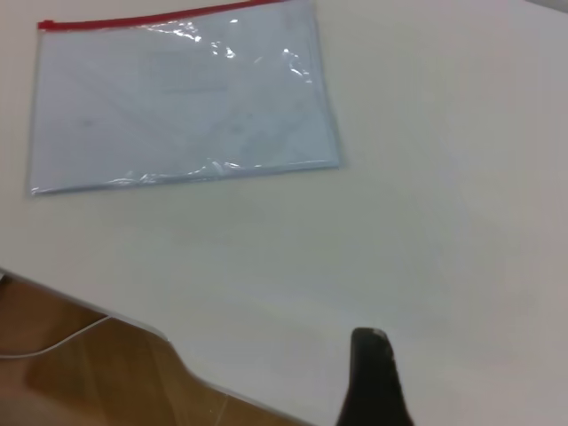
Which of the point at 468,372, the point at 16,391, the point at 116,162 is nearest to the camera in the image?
the point at 468,372

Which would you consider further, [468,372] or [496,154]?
[496,154]

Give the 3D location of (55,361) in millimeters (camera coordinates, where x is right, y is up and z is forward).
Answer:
(-509, -328, 1241)

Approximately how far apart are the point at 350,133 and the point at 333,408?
28.1cm

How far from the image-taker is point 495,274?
1.664 feet

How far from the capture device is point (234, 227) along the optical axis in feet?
1.705

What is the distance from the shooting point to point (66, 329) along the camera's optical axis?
50.36 inches

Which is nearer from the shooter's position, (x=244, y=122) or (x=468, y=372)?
(x=468, y=372)

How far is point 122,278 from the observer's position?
49.1 cm

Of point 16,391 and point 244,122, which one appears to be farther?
point 16,391

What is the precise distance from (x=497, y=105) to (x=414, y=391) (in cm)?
33.4

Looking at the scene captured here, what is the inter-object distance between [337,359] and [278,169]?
0.653 ft

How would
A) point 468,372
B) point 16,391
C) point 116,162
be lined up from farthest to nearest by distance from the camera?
point 16,391, point 116,162, point 468,372

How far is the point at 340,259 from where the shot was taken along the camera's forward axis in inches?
20.01

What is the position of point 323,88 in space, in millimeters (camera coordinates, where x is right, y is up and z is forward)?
(49, 145, 604)

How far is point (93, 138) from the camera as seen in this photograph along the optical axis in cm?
56.1

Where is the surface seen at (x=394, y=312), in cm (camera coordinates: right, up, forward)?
(10.3, -8.6, 48.6)

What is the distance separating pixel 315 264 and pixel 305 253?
0.55 inches

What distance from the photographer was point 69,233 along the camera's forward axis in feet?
1.675

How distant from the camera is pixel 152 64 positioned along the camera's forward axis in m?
0.610

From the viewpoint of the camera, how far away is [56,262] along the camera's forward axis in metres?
0.497

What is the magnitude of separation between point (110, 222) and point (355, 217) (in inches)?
9.30

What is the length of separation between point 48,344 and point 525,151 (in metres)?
1.113
